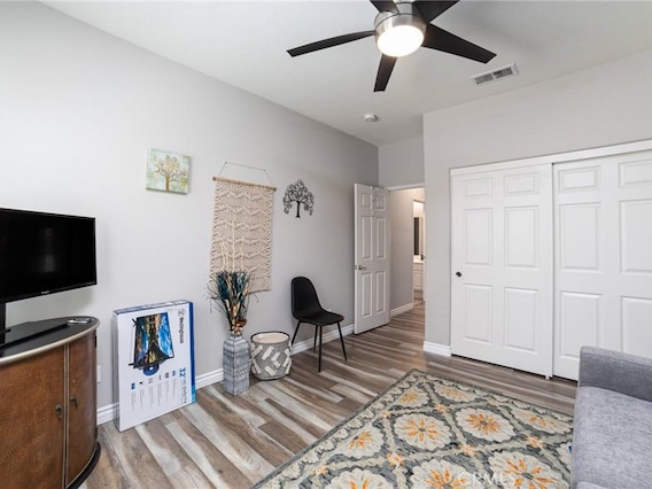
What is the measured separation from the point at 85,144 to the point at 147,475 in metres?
2.10

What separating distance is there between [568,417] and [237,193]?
3209 millimetres

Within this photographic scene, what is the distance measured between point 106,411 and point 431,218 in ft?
11.2

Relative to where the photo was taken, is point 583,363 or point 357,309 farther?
point 357,309

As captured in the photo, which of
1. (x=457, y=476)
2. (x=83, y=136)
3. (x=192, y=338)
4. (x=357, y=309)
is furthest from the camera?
(x=357, y=309)

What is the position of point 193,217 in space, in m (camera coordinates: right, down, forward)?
(-1.15, -0.23, 2.65)

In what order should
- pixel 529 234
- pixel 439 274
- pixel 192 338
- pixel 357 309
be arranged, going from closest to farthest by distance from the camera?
1. pixel 192 338
2. pixel 529 234
3. pixel 439 274
4. pixel 357 309

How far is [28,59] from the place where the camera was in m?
1.87

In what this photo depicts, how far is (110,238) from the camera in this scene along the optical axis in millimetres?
2188

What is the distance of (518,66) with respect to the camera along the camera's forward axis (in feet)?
8.49

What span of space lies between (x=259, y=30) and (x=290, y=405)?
2.79 m

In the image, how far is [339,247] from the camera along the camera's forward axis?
4.12m

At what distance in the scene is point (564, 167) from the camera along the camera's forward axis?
9.18 feet

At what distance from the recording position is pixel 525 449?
1.85 metres

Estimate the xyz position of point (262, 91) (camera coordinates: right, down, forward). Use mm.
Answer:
(-632, -1524, 3028)

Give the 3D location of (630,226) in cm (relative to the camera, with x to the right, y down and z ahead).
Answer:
(251, -15, 250)

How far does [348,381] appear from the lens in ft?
9.16

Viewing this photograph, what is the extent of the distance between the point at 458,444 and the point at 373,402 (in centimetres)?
68

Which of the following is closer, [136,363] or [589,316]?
[136,363]

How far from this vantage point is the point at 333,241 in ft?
13.2

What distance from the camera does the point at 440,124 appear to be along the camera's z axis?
343 centimetres

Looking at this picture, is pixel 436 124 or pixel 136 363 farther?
pixel 436 124

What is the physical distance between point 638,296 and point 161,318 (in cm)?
381
